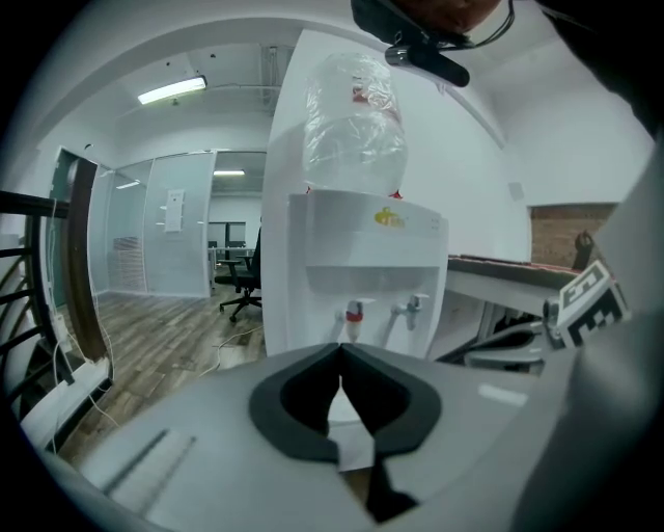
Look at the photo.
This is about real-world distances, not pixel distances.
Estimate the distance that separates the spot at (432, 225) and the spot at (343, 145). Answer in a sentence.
The distance separating the spot at (432, 225) and the spot at (343, 145) is roughly 210 mm.
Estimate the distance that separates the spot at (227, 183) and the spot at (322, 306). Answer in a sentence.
The distance separating the spot at (227, 183) and the spot at (322, 306) is roughly 5452 mm.
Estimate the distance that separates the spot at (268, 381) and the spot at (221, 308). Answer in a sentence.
The distance separating the spot at (268, 381) and the spot at (221, 308) is roughly 2082 mm.
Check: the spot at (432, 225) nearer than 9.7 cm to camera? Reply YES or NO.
NO.
